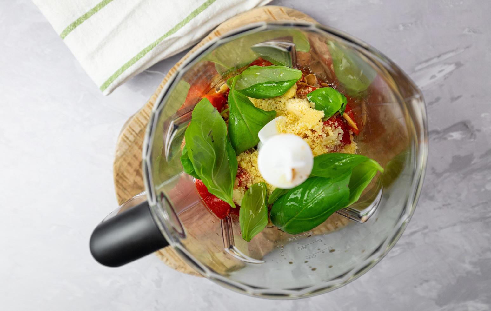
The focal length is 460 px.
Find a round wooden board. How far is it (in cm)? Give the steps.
Location: (140, 121)
Endpoints: (122, 202), (258, 7)
Span in the image = √((258 − 122)² + (202 − 7)²) = 238 px
Real span ≈ 21.6 cm
Distance from the camera = focal length × real span ÷ span in the image = 460 × 21.6 ÷ 238 = 41.7 cm
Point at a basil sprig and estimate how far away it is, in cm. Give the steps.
Location: (323, 191)
Endpoints: (273, 223), (373, 160)
Span in the image = √((373 − 273)² + (223 − 160)²) = 118 px
Real span ≈ 7.8 cm
Distance from the camera = focal length × real span ÷ span in the image = 460 × 7.8 ÷ 118 = 30.4 cm
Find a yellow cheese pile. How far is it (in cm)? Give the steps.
Location: (293, 125)
Endpoints: (234, 185), (323, 112)
Span in the image = √((323 − 234)² + (185 − 112)²) = 115 px
Real span ≈ 8.0 cm
Distance from the camera = focal length × real span ÷ span in the image = 460 × 8.0 ÷ 115 = 32.0 cm
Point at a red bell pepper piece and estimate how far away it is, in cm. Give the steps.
Location: (212, 201)
Endpoints: (194, 181), (226, 216)
Span in the image = √((226 − 194)² + (216 − 181)²) = 47 px
Real span ≈ 3.4 cm
Distance from the camera = focal length × real span ÷ span in the image = 460 × 3.4 ÷ 47 = 33.3 cm
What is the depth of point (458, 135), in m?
0.47
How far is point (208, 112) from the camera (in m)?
0.31
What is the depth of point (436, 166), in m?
0.48
